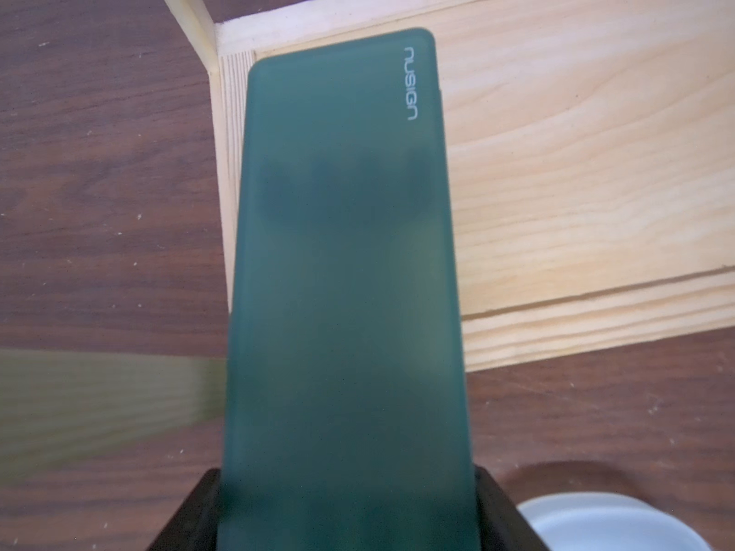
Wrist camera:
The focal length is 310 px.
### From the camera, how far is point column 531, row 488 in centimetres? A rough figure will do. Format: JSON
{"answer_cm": 13}

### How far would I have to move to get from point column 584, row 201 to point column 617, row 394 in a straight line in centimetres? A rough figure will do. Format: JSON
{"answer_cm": 8}

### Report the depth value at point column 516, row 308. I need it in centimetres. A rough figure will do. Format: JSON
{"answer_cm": 14}

